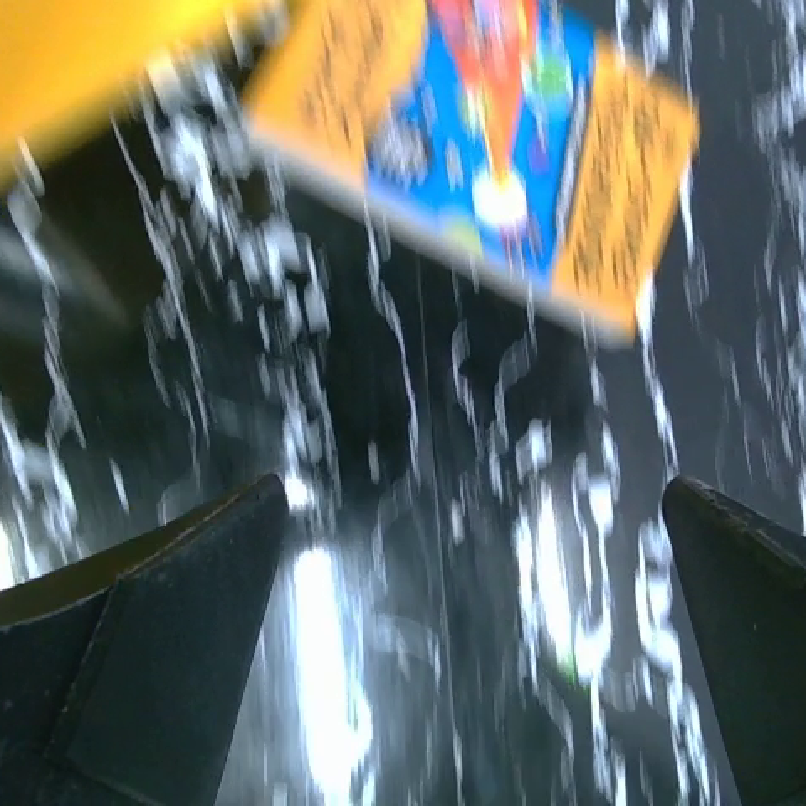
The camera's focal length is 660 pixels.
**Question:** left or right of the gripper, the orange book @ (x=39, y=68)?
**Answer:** Left.

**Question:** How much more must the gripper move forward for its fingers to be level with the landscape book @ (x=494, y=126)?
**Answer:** Approximately 8.4 in.

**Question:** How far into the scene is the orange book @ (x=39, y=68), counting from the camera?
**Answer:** Approximately 9.7 in.

